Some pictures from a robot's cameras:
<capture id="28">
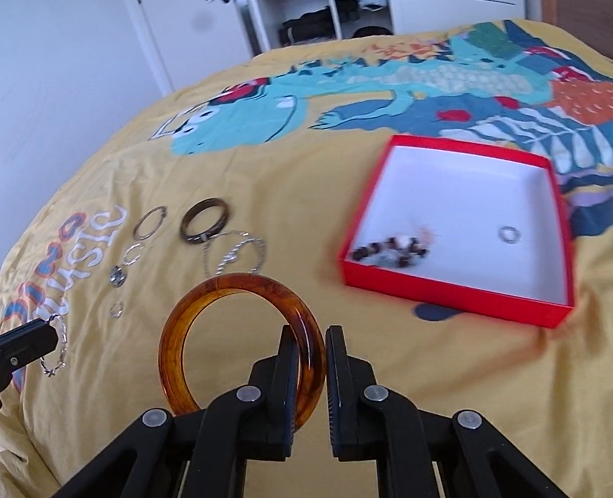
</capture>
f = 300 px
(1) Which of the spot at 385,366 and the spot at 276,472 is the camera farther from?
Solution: spot at 385,366
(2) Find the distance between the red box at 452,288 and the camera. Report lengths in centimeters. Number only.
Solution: 21.0
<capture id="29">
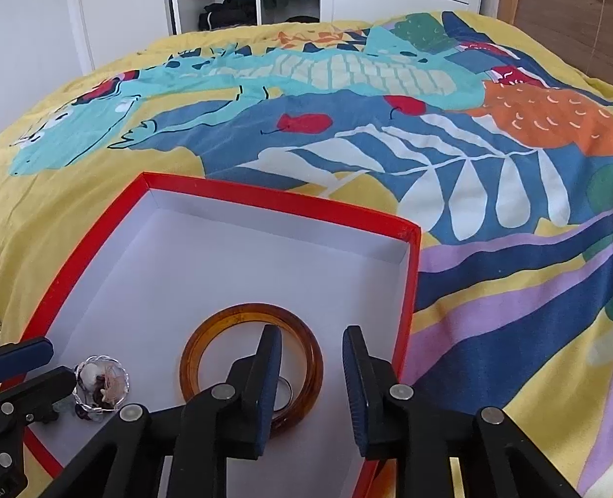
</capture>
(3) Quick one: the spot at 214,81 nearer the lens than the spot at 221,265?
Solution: no
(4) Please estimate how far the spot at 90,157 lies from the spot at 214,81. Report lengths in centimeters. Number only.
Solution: 23.8
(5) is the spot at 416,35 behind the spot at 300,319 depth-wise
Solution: yes
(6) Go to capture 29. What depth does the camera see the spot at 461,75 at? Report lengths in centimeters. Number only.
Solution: 42.8
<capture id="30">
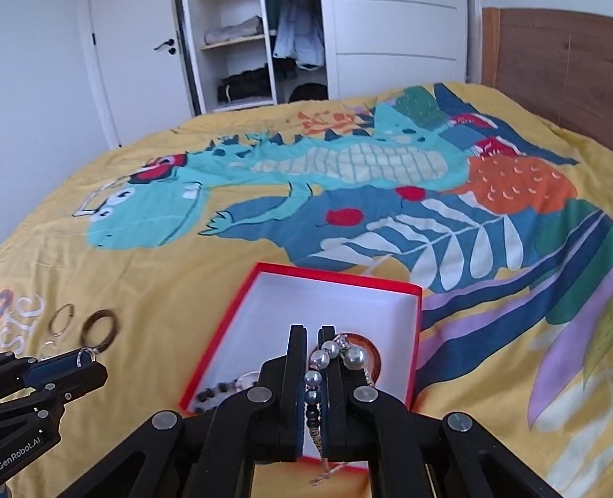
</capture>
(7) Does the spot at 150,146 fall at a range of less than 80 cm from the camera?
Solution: no
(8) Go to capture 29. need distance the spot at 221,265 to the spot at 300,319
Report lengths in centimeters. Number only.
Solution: 6.6
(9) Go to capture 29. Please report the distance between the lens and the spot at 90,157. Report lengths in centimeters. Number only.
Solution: 31.5
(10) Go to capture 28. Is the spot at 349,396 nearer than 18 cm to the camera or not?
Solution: yes
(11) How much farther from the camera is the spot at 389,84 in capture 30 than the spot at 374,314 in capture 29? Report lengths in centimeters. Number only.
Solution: 116.2
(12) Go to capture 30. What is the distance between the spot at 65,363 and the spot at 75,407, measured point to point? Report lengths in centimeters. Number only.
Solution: 21.4
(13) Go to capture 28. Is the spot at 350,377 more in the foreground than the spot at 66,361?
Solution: yes
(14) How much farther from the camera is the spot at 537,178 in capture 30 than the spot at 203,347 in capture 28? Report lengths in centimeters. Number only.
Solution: 15.2
